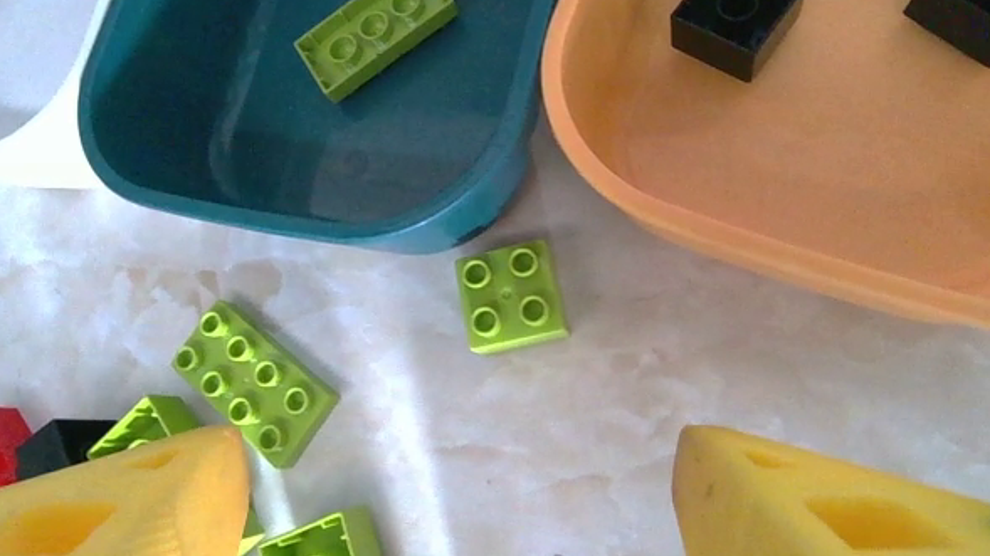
(1) After turning the picture upside down, would the lime green lego near (407,5) end up nearer the bottom edge than the long lime green brick near (249,378)? Return JSON.
Solution: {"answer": "yes"}
(2) Which gripper side, left or right, should face away from the long lime green brick near (249,378) for a sideways push, as the camera sees it? Return JSON.
Solution: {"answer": "right"}
(3) Would a coin placed midway between the lime green lego near (407,5) and the long lime green brick near (249,378) be on the left of the long lime green brick near (249,378) in the photo? Return JSON.
Solution: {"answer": "no"}
